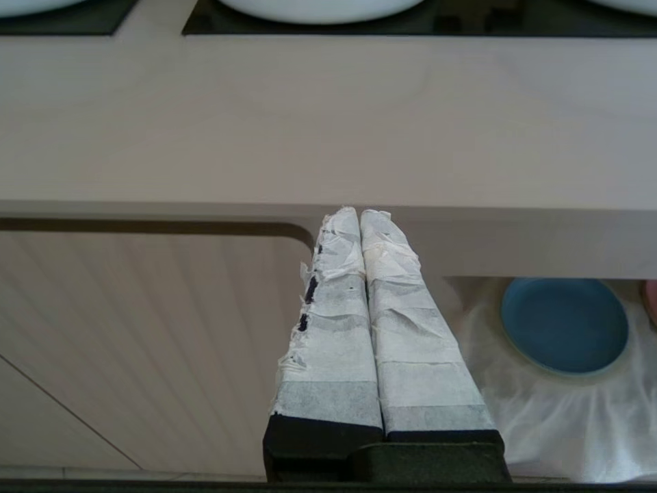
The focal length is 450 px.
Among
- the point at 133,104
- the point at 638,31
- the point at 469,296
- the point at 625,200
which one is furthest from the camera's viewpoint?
the point at 469,296

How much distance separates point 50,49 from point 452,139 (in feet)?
1.43

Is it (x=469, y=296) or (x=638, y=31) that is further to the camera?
(x=469, y=296)

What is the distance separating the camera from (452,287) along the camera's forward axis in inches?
30.18

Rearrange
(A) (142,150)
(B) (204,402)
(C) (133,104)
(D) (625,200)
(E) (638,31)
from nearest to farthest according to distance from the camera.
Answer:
(D) (625,200) → (A) (142,150) → (C) (133,104) → (E) (638,31) → (B) (204,402)

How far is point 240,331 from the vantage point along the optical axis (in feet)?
1.51

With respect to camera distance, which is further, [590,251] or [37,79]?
[37,79]

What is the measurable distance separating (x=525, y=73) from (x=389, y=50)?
13.8 cm

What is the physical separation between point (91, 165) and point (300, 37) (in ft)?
0.87

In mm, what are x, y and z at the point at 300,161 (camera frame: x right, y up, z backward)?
(-23, 67, -352)

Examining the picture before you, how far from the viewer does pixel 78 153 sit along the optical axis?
0.36 m

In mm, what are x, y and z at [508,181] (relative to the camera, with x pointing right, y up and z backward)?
(135, 49, -337)

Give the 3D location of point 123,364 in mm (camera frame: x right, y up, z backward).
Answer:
(-249, -144, -533)

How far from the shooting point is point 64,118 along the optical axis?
15.52 inches

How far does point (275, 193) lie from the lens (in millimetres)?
328

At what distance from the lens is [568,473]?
2.307ft

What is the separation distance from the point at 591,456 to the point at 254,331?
0.59 meters

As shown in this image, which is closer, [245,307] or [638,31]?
[245,307]

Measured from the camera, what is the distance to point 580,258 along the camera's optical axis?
0.36 m

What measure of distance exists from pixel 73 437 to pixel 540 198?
84.5 centimetres

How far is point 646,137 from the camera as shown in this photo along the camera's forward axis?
373 millimetres

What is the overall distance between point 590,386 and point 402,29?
0.56m

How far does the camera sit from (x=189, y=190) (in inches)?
13.02
